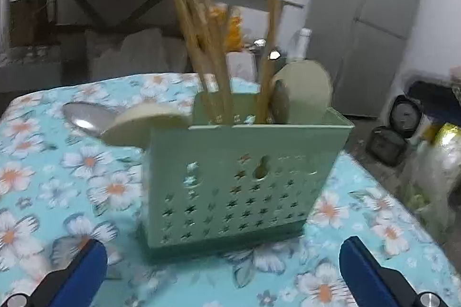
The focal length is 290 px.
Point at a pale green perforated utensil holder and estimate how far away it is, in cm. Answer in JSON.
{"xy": [221, 188], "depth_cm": 23.2}
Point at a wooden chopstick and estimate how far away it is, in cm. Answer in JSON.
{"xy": [273, 6], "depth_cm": 24.0}
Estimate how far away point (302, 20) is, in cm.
220.2
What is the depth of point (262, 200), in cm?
26.4
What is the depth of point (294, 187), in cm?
27.1
